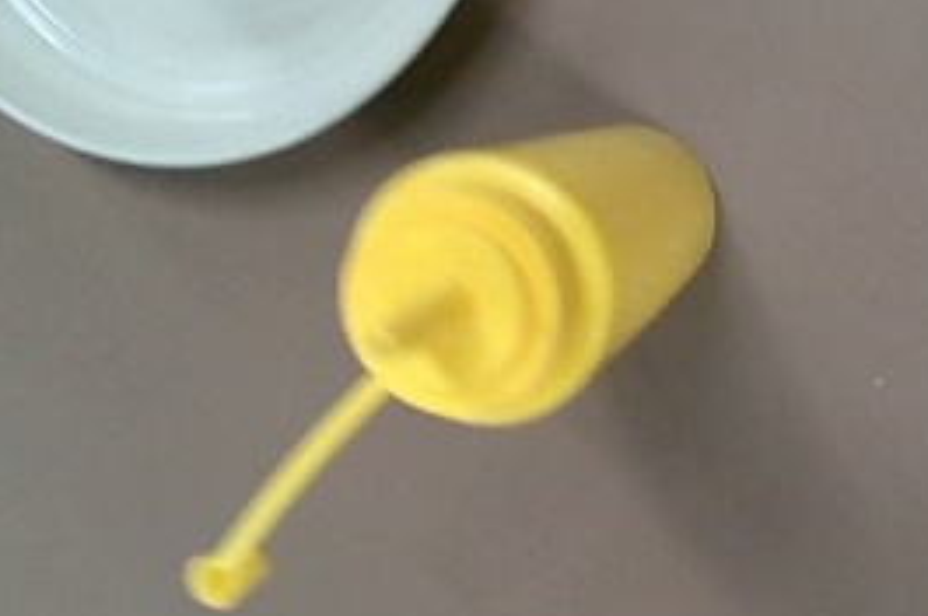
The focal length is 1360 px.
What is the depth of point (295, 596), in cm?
41.5
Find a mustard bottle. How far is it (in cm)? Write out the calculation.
Position in the image: (516, 278)
Edges: (357, 224), (476, 426)
Span in pixels = sqrt((476 - 357)^2 + (426 - 224)^2) = 234 px
Actual span: about 4.1 cm
Depth = focal length * actual span / span in pixels = 1360 * 4.1 / 234 = 23.8 cm
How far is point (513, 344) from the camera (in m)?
0.226
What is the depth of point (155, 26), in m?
0.381
